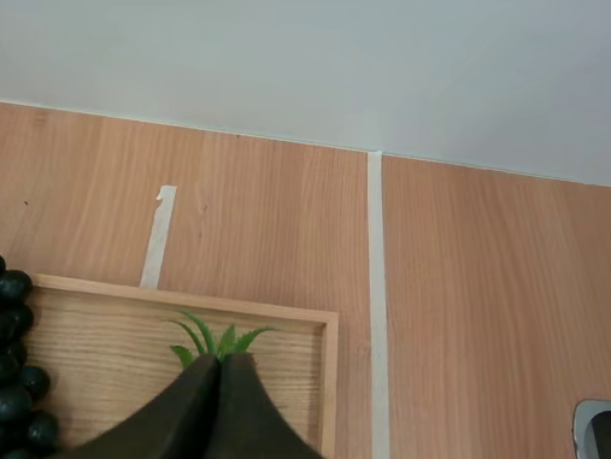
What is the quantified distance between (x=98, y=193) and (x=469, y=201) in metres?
0.30

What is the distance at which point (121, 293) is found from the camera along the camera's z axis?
0.949 feet

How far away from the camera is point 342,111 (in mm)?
367

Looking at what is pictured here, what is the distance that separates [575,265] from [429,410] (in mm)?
180

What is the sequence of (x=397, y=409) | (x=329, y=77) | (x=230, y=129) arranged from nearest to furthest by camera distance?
(x=397, y=409), (x=329, y=77), (x=230, y=129)

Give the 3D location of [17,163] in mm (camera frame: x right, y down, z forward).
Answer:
(-221, -51, 345)

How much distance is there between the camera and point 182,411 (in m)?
0.08

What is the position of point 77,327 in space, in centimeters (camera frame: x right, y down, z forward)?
(-14.7, 6.3, 29.0)

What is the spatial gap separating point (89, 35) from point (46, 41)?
34 mm

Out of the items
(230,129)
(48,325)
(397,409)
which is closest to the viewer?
(48,325)

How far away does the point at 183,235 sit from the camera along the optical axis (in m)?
0.34

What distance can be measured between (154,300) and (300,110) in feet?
0.60

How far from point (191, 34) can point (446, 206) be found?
0.24 metres

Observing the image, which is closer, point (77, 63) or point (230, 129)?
point (77, 63)

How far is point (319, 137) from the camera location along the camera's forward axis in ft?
1.30

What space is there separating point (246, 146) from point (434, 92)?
151mm

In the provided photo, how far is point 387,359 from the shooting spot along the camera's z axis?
0.33 m

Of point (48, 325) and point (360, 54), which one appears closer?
point (48, 325)

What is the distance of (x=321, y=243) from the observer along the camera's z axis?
359mm

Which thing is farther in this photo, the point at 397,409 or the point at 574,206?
the point at 574,206

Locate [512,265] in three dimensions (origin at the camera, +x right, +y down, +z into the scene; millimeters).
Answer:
(164, 29, 379)

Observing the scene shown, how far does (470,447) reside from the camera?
0.31 meters

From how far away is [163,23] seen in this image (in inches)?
11.81
